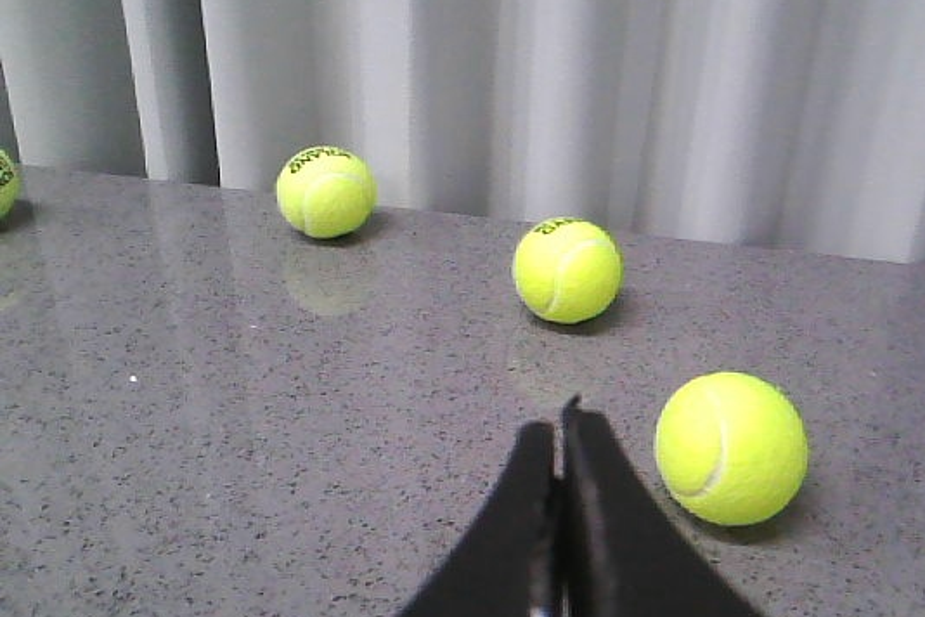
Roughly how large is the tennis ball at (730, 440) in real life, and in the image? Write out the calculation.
Actual size ≈ 6.3 cm
Edge pixels: (730, 373), (730, 524)
Size in the image = 524 − 373 = 151 px
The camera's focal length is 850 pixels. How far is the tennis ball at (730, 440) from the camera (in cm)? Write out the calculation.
Distance = focal length × actual size ÷ size in the image = 850 × 6.3 ÷ 151 = 35.5 cm
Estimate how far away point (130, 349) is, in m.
0.48
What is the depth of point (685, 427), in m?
0.37
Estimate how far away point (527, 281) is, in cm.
51.4
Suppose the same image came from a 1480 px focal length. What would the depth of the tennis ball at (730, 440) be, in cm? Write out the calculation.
Distance = focal length × actual size ÷ size in the image = 1480 × 6.3 ÷ 151 = 61.7 cm
